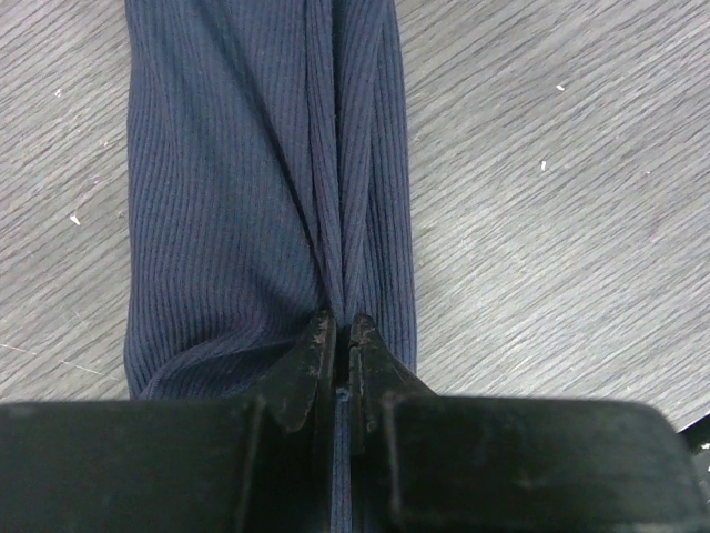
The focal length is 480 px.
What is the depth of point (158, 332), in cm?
14.3
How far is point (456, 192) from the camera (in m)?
0.149
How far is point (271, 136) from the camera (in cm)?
14.2
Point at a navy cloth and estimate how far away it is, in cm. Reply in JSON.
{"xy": [271, 189], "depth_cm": 14.1}
